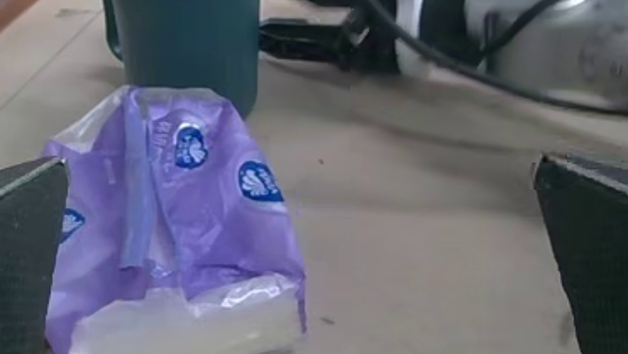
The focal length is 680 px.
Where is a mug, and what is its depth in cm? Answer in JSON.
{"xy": [187, 14], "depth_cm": 31.9}
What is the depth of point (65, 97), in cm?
41.2
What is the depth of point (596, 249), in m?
0.084
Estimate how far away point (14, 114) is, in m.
0.399
